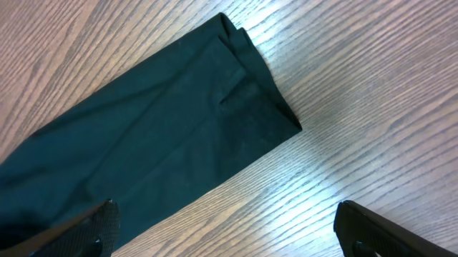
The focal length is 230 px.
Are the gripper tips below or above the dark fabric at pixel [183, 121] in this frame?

In the frame, the gripper tips are below the dark fabric at pixel [183, 121].

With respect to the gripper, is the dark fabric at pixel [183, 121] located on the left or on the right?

I'd say left.

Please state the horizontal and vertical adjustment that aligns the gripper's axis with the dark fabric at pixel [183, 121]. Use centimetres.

You'd move 4.9cm left and 3.0cm down.

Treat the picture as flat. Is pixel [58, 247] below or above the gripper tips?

Pixel [58, 247] appears below the gripper tips in the picture.

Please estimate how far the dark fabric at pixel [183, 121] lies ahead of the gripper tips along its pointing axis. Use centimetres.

16.6cm more.

